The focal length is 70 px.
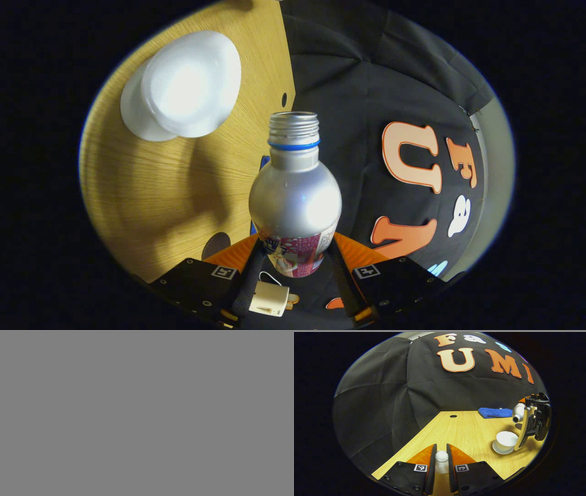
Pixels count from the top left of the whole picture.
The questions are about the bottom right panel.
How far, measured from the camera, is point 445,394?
1.985ft

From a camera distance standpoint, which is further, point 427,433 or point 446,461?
point 427,433

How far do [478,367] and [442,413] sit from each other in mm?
567

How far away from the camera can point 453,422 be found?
469mm

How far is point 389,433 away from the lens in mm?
415

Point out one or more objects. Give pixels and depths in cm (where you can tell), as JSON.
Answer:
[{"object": "white teacup lid", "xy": [441, 456], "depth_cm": 10.0}, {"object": "open white teacup", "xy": [506, 438]}, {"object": "folded blue cloth", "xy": [494, 413], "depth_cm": 43.6}, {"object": "wooden table", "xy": [462, 432], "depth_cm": 34.3}, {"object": "bottle", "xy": [519, 411]}]

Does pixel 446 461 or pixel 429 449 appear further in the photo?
pixel 429 449

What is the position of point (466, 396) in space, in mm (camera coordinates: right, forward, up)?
(223, 573, 187)

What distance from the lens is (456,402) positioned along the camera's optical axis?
62.3 cm

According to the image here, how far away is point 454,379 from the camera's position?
527 millimetres

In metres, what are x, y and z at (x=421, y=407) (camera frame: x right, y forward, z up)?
(-0.184, 0.666, 0.087)

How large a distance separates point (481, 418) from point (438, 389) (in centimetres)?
42.8

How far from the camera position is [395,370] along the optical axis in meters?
0.381

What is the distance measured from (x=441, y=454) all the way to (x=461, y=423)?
0.359 metres

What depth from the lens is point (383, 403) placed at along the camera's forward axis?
362mm

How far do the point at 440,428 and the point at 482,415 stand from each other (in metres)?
0.331

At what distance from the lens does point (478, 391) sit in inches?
20.37
